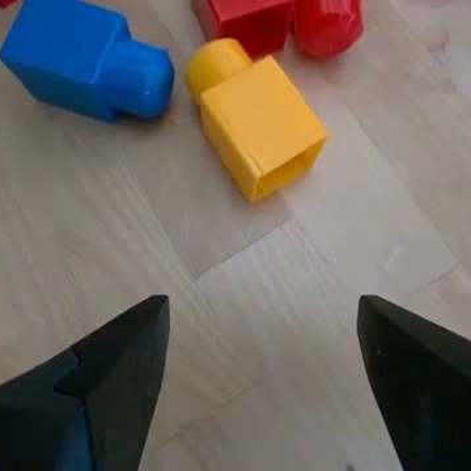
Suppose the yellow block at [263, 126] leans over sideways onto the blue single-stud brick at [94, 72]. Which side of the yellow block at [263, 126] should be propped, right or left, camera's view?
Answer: left
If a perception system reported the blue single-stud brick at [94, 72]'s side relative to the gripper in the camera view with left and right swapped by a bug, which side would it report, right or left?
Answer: right
